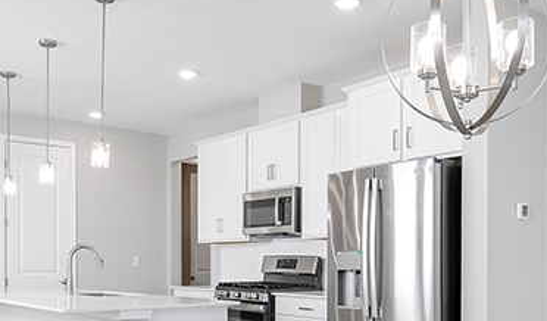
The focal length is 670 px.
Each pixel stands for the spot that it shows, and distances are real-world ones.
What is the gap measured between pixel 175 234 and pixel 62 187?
4.67ft

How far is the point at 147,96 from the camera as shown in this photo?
20.5ft

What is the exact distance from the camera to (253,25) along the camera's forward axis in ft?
14.6

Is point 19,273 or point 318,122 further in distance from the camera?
point 19,273

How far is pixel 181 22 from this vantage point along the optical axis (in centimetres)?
437

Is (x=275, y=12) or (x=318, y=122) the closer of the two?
(x=275, y=12)

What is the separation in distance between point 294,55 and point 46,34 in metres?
1.74

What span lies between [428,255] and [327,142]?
5.67 feet

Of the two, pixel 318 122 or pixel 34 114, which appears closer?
pixel 318 122

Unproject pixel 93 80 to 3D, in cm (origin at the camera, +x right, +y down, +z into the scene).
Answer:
(-151, -65, 568)

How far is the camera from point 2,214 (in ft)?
21.8

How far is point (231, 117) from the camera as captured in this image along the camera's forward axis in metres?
7.10

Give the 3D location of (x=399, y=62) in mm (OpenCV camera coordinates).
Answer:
(933, -710, 5202)

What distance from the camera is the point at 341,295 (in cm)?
428

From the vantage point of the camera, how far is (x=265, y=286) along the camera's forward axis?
18.4ft

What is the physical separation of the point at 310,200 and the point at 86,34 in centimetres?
214

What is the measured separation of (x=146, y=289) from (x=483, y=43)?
5051 millimetres

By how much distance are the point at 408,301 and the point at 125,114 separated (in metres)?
4.07

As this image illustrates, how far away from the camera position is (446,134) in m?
4.07

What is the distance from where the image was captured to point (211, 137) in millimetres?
7121

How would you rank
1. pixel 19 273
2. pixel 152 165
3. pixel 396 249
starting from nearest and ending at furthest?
1. pixel 396 249
2. pixel 19 273
3. pixel 152 165

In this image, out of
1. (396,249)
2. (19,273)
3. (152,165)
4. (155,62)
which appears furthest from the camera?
(152,165)

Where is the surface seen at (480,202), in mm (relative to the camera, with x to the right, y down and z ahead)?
(1149, 244, 3793)
